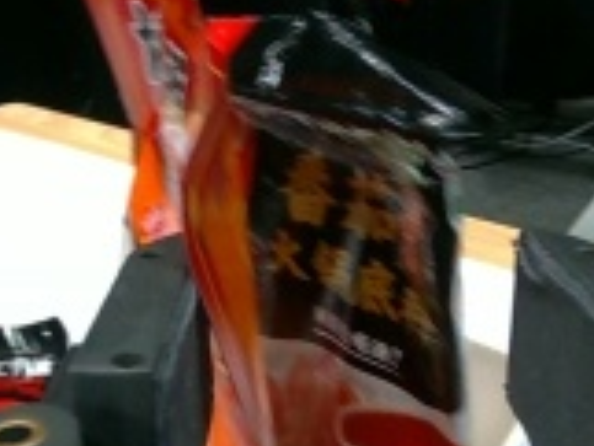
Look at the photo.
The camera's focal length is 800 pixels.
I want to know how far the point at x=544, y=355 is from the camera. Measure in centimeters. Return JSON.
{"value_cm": 9.3}
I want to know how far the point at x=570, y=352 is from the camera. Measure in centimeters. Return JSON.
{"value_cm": 8.7}
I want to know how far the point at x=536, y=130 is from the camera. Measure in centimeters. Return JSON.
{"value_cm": 208.8}
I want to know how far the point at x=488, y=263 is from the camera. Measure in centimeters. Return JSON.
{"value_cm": 51.4}
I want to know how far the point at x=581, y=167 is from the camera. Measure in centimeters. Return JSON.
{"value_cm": 194.1}
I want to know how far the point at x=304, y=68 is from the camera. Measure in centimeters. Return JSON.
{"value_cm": 23.2}
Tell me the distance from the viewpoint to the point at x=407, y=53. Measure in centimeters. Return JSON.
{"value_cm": 224.9}
